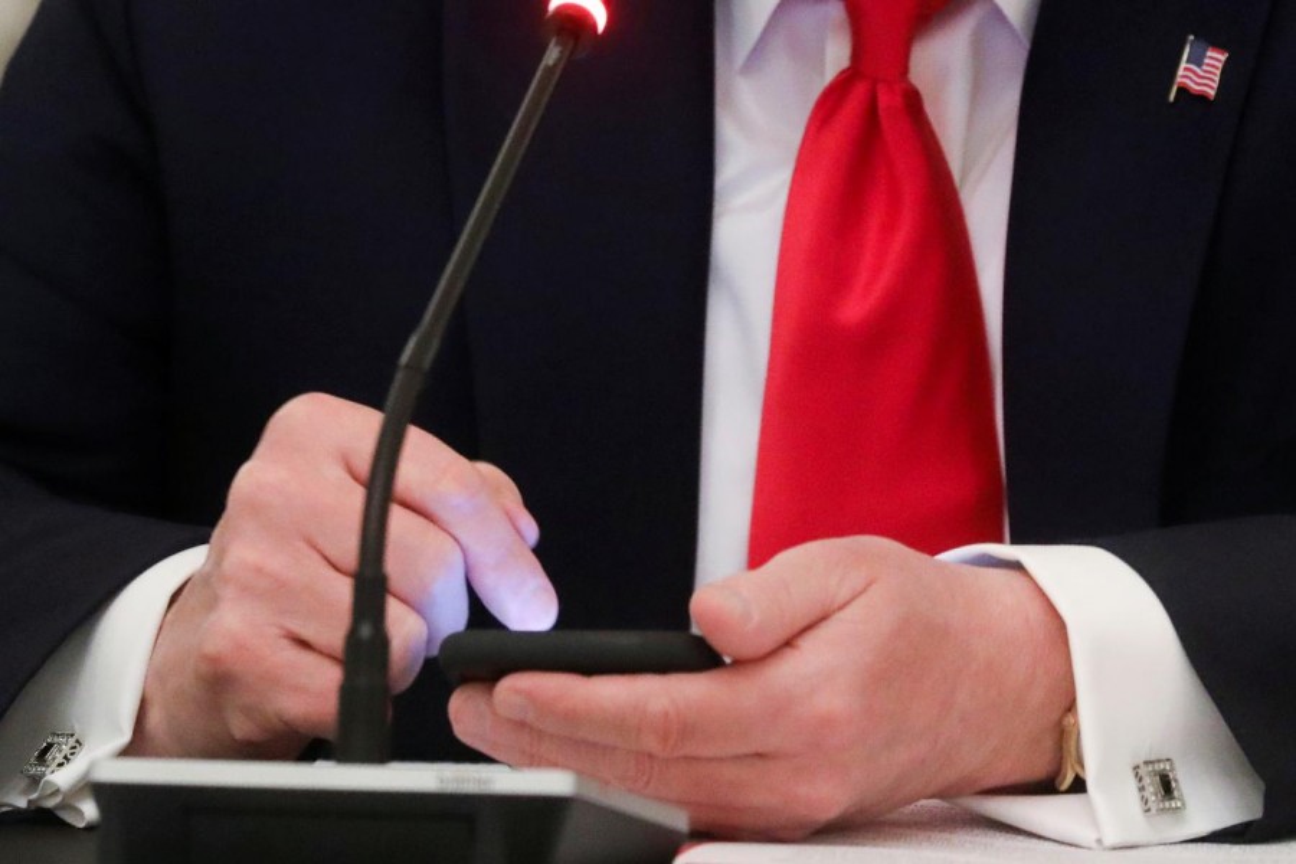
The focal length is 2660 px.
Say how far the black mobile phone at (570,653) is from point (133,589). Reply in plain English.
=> From the black mobile phone at (570,653) to point (133,589) it is 26.6 centimeters.
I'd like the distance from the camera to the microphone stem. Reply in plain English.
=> The microphone stem sits 76.3 centimeters from the camera.
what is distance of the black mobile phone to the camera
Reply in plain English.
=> Along the camera's viewing axis, the black mobile phone is 79.5 centimeters out.
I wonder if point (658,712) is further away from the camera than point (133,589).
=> No.
